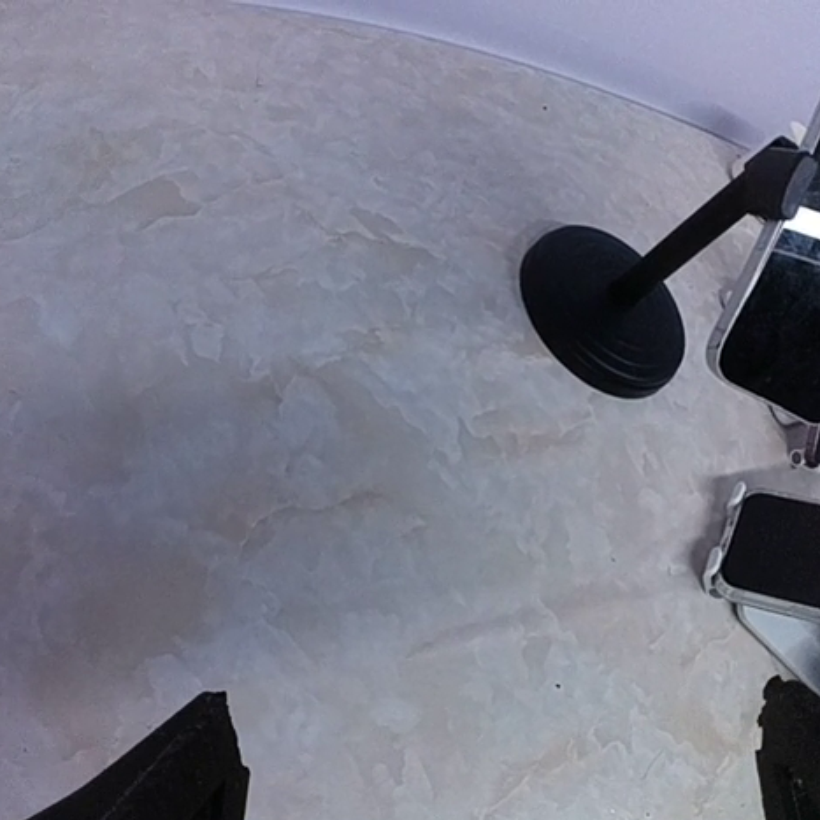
### Determine the lateral and vertical displacement of the end effector required to align it with the phone near (815, 288) in the gripper frame. In inches, please. A rough figure will do. Count left and up as positive.
-4, 2

### Test item: indicate whether the black stand near (601, 306) is located left or right of the gripper.
right

### What distance is the black stand near (601, 306) from the camera at in inches? A rough figure will do.
13

